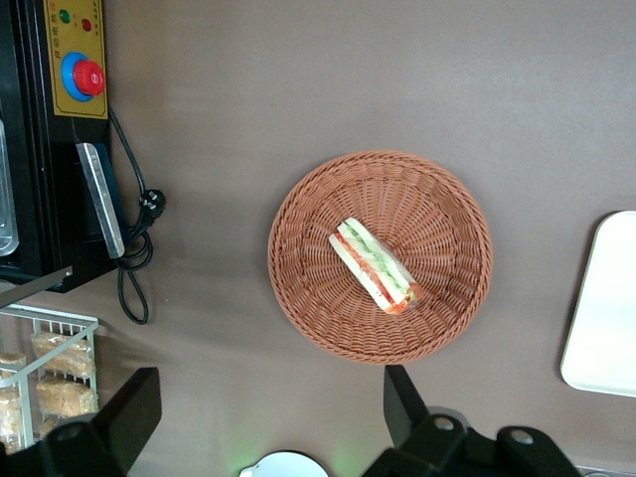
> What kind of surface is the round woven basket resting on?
A plain grey surface
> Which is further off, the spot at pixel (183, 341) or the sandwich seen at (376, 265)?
the spot at pixel (183, 341)
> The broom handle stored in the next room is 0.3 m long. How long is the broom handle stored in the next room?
0.3 m
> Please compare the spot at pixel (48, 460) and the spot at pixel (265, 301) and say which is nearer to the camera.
the spot at pixel (48, 460)
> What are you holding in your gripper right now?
You don't appear to be holding anything.
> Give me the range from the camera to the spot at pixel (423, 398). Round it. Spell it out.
sixty-one centimetres
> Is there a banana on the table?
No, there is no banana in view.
